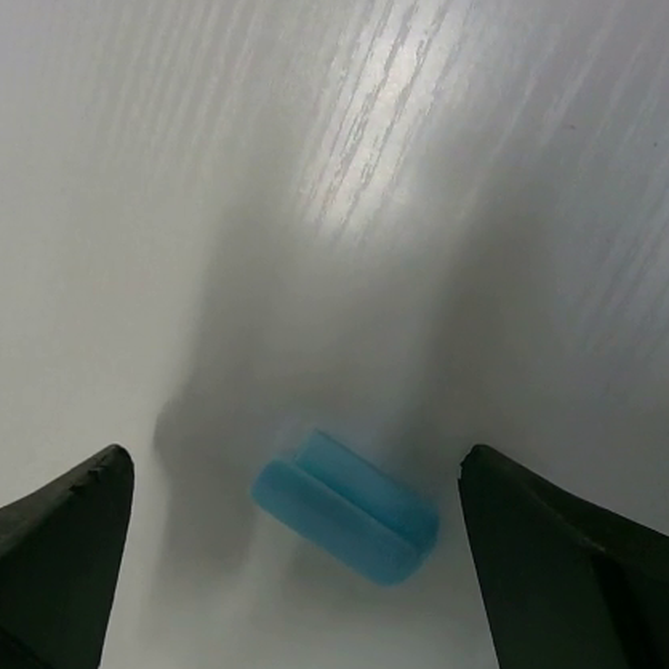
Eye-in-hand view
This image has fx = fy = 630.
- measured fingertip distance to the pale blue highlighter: 1.3 cm.
